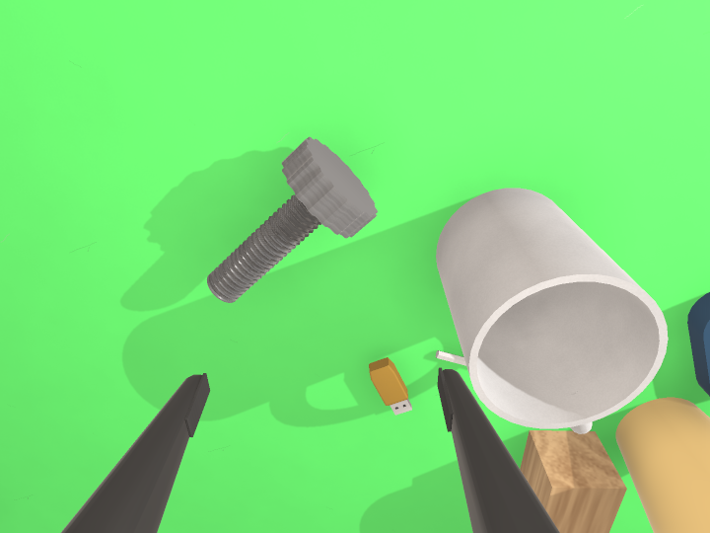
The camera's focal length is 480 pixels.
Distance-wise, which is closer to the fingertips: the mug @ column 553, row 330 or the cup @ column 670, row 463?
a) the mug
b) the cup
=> a
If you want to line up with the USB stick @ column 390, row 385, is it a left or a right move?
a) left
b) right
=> b
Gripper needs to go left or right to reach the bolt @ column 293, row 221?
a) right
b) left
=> b
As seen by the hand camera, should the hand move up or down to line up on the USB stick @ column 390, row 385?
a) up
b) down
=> b
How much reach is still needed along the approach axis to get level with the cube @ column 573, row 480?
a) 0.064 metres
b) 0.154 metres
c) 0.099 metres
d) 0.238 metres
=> c
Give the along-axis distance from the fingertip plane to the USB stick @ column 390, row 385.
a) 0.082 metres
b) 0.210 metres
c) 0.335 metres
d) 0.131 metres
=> d
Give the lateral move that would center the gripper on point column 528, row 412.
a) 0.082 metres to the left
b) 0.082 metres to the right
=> b
